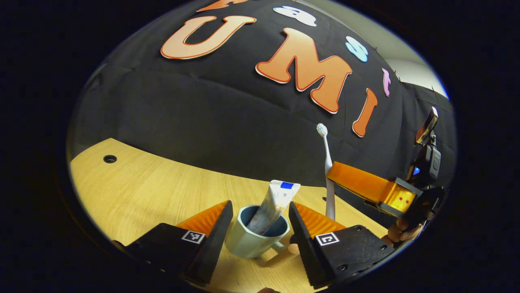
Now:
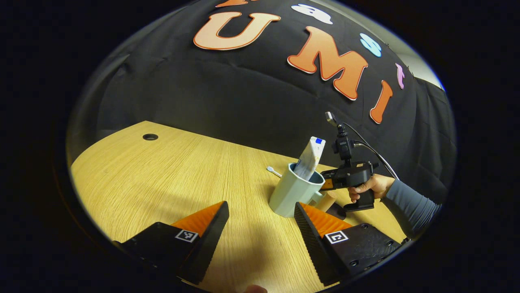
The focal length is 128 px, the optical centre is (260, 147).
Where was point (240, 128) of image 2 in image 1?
[200, 150]
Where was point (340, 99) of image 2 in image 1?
[318, 113]
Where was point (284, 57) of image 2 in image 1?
[252, 65]
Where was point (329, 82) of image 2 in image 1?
[305, 93]
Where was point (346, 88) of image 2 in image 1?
[326, 99]
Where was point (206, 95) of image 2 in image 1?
[165, 111]
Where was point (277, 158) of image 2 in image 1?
[245, 184]
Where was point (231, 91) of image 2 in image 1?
[189, 107]
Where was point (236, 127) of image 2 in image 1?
[196, 149]
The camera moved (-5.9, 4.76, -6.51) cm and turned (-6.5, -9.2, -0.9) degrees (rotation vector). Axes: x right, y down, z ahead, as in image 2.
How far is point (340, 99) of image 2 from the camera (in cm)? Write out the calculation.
In image 1: (318, 113)
Lens distortion: too large to triangulate
Depth ≈ 45.5 cm
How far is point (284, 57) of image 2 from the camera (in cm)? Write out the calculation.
In image 1: (252, 65)
Lens distortion: too large to triangulate
Depth ≈ 37.1 cm
